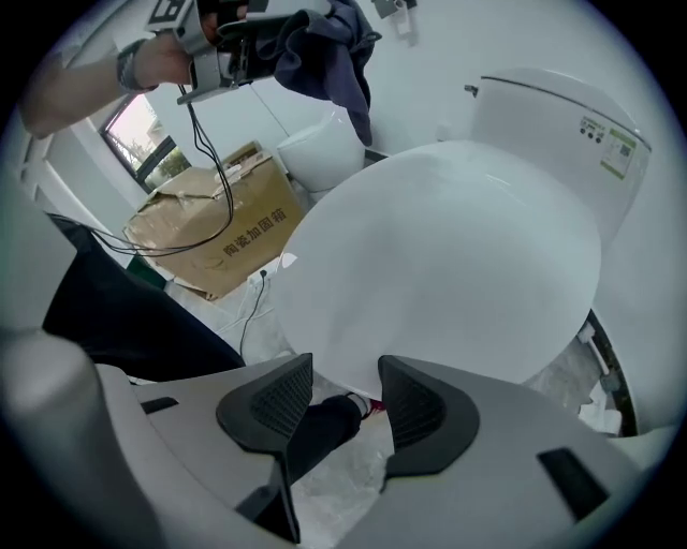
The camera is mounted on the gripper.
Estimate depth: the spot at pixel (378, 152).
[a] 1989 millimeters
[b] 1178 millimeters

b

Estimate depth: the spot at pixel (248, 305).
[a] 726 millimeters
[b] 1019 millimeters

a

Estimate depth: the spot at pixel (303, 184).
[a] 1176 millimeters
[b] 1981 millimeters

a

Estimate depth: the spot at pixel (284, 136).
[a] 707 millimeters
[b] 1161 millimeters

b

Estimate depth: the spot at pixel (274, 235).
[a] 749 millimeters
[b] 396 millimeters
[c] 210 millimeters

a

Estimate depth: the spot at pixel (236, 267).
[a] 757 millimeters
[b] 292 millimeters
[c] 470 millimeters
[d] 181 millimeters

a

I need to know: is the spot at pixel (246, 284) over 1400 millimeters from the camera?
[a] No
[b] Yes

a

